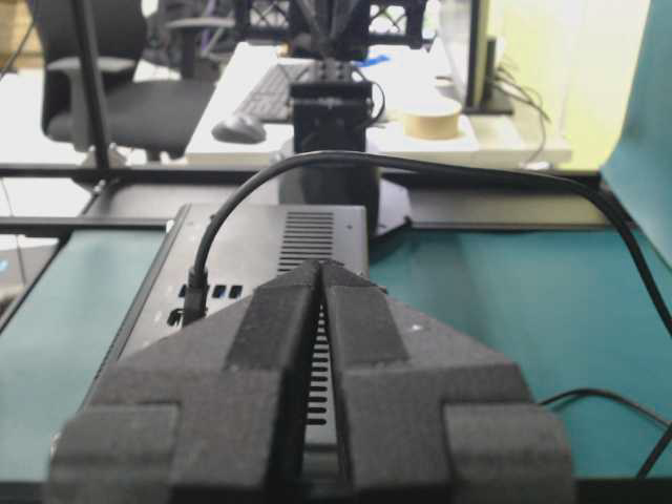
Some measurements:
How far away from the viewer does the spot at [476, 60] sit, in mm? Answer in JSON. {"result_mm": 1145}
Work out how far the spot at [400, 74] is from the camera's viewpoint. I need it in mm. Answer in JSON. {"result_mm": 1370}
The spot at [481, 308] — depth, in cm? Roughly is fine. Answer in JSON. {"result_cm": 65}
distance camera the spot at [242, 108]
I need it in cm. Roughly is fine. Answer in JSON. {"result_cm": 116}
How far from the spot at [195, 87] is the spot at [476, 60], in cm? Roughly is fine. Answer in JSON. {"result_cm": 110}
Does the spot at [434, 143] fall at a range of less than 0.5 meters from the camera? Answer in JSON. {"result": false}
